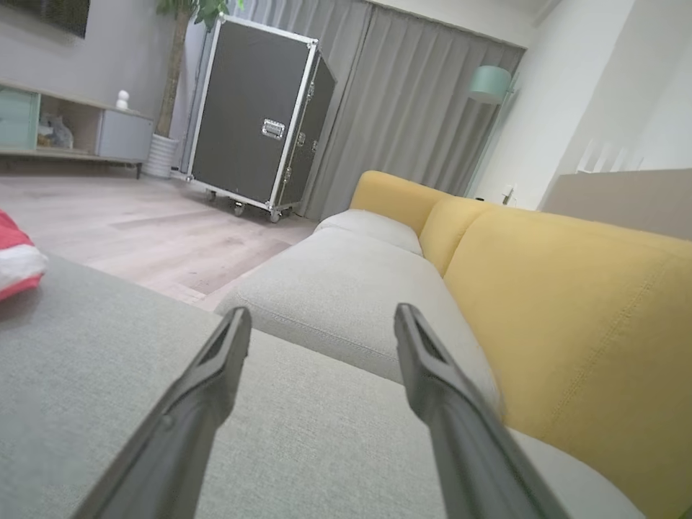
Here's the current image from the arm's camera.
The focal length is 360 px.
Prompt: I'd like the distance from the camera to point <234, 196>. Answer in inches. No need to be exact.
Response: Somewhere near 106 inches.

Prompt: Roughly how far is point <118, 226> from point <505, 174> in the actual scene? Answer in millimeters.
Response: I'd say 2342 millimeters.

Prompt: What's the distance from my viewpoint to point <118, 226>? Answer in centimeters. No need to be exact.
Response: Close to 168 centimeters.

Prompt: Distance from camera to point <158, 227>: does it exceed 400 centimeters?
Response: no

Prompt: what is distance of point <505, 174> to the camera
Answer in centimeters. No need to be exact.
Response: It's roughly 247 centimeters from the lens.

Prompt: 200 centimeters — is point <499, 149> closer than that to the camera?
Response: no

